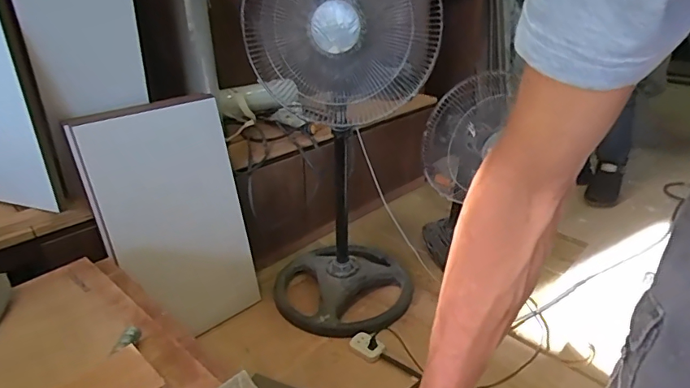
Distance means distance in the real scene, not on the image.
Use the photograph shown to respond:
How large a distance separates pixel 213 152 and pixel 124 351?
2.107 feet

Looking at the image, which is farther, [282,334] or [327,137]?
[327,137]

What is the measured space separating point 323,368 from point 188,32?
1.01 metres

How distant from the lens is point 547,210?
33.7 centimetres

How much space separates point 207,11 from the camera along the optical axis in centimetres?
133.1

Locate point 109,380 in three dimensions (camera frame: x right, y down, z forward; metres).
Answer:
(-0.316, 0.250, 0.608)

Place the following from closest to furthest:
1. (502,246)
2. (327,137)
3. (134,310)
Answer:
(502,246), (134,310), (327,137)

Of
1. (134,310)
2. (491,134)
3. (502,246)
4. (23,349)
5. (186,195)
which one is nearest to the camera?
(502,246)

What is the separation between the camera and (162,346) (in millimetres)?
703

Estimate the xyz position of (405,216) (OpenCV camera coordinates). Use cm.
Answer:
(26.6, 9.8, 197.1)

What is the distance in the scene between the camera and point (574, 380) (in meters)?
1.15

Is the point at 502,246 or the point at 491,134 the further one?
the point at 491,134

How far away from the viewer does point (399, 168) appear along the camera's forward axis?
2026 millimetres

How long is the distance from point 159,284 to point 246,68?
2.638ft

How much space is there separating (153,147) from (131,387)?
0.61 metres

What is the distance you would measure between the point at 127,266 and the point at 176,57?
24.53 inches

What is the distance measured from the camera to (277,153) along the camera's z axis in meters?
1.40

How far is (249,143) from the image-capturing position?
1.44 meters

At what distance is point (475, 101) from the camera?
1.35m

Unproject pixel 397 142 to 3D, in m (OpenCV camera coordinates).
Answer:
(0.229, -0.224, 1.960)

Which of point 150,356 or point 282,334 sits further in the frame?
point 282,334

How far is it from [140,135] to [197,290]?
465mm

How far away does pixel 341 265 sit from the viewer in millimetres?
1345
